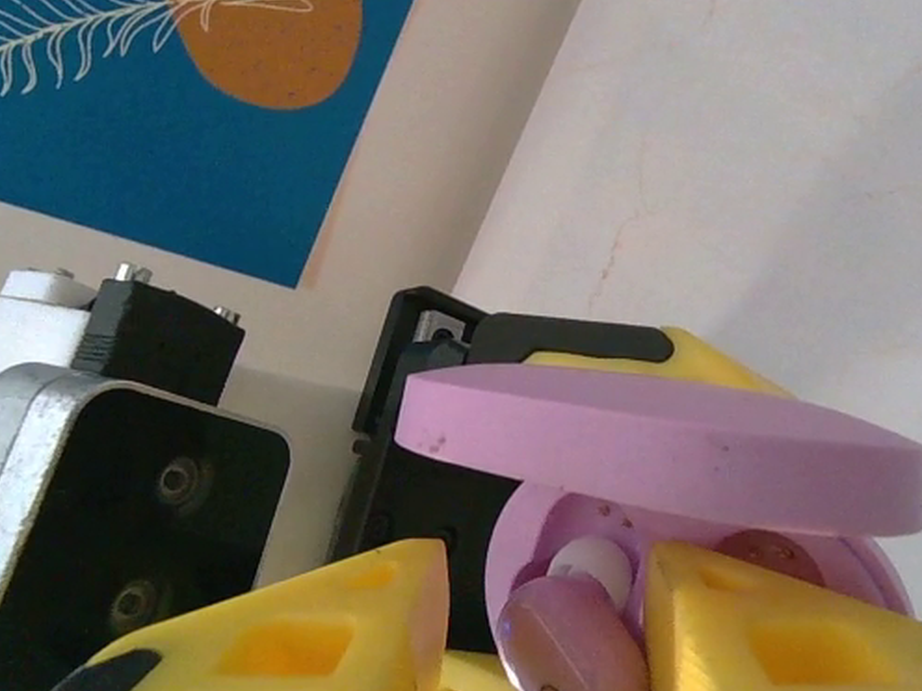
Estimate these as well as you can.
> how much do we shift the wrist sideways to center the fingers on the pale purple earbud
Close to 0.3 centimetres right.
> How far from the camera would you say the pale purple earbud is?
Looks like 8.1 centimetres.
